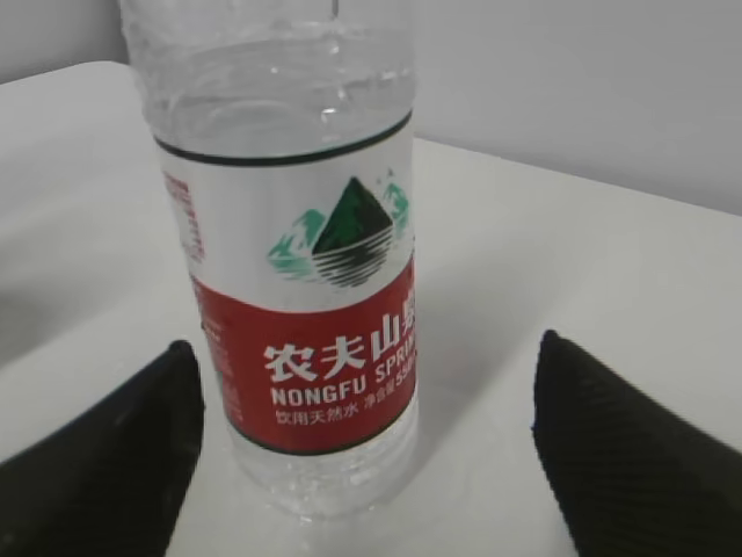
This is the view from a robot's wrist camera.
Query: The bottle is how far from the camera?
Result: 11.3 cm
Query: pointing line of jaws within 3 cm of the bottle
(Y/N)
Result: N
